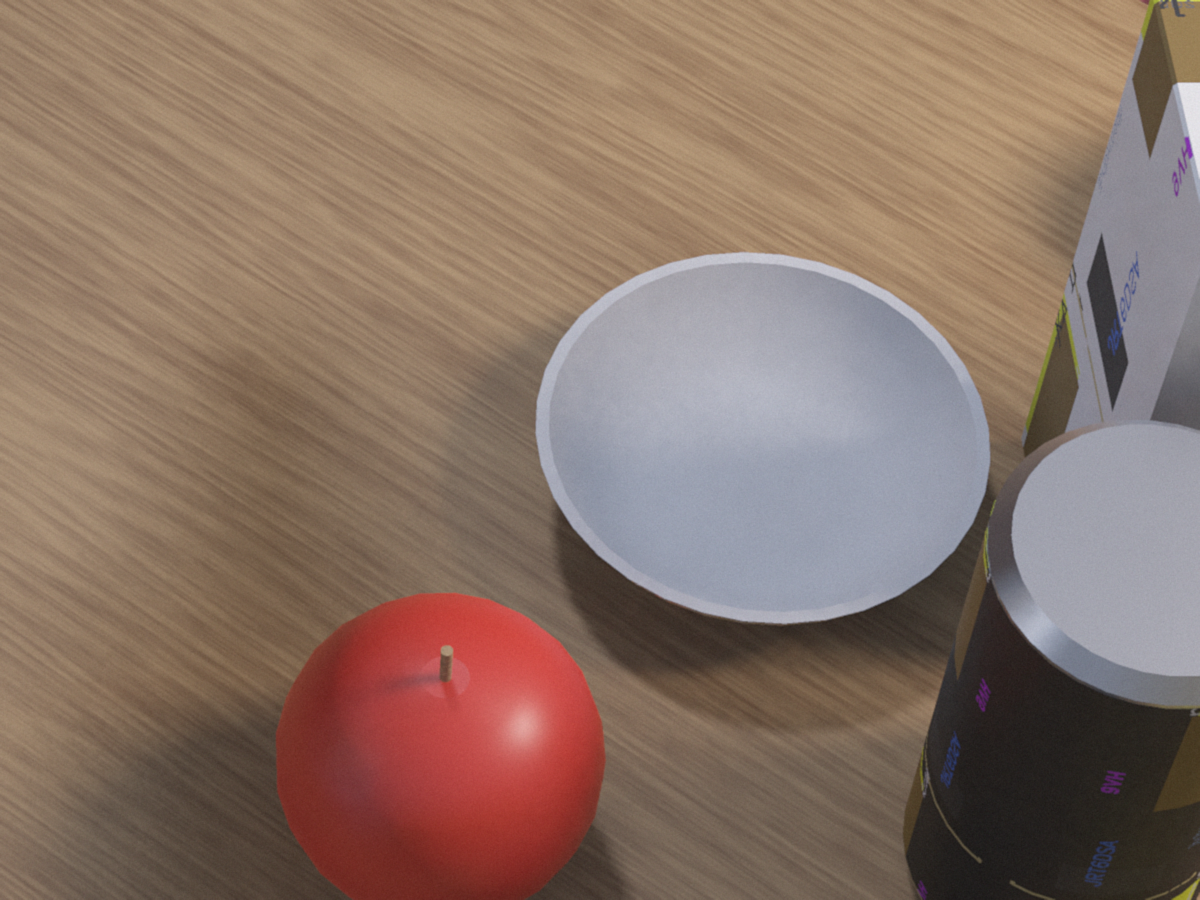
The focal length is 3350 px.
1. Judging by depth only, is pixel (985, 557) nearer to the viewer than pixel (696, 267)?
yes
2. What distance is the bowl at (762, 438) from the camera at?
Depth: 79.5 centimetres.
3. Give me the depth of pixel (1095, 247).
Somewhere near 72.9 centimetres.
4. Can you tell how far pixel (215, 802) is from the camera?
I'd say 73.3 centimetres.
5. Camera-to-pixel (936, 498) range?
77.6 centimetres, roughly.
6. Looking at this photo, is pixel (530, 336) farther from the camera than pixel (1124, 322)?
yes
7. Pixel (1124, 322) from the bowl at (762, 438), distance?
11.7 centimetres or so.
8. Please compute the straight-line distance between pixel (936, 498) and pixel (530, 336).
~10.9 centimetres
